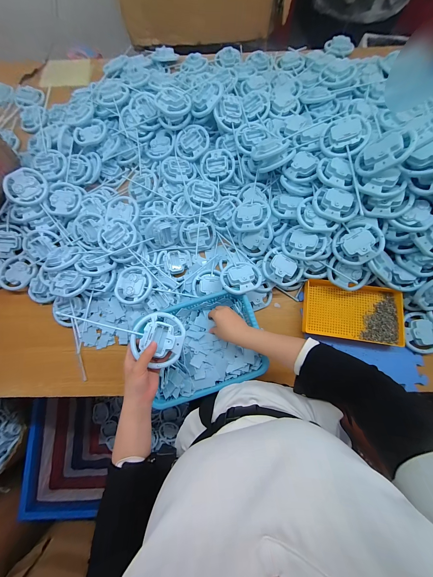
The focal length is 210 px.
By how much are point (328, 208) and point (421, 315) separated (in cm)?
37.0

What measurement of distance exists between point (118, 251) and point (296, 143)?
557 mm

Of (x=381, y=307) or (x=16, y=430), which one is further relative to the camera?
(x=16, y=430)

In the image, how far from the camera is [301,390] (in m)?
0.40

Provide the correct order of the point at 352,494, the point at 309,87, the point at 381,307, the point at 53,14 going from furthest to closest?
1. the point at 53,14
2. the point at 309,87
3. the point at 381,307
4. the point at 352,494

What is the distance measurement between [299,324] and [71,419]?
1233 millimetres

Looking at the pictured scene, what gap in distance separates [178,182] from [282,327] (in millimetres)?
522

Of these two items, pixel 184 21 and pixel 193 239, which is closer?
pixel 193 239

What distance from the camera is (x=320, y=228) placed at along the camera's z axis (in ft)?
1.69

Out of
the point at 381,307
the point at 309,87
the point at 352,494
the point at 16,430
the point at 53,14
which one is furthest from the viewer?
the point at 53,14

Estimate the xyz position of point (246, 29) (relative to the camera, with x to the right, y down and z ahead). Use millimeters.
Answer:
(136, -1192, 974)

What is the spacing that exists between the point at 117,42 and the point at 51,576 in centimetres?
265.7

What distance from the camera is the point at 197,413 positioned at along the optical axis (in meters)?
0.42

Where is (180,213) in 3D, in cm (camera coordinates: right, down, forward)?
(-10.2, -21.3, 60.3)

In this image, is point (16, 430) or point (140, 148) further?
point (16, 430)

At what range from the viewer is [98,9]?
1.21m

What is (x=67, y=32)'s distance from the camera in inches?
46.60

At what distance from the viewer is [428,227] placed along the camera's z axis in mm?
465

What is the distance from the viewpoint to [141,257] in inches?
23.13

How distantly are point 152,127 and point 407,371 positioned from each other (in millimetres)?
994

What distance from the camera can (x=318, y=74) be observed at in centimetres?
66.2

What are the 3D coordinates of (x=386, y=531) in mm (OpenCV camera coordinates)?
(126, 180, 157)

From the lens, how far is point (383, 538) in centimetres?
15.4
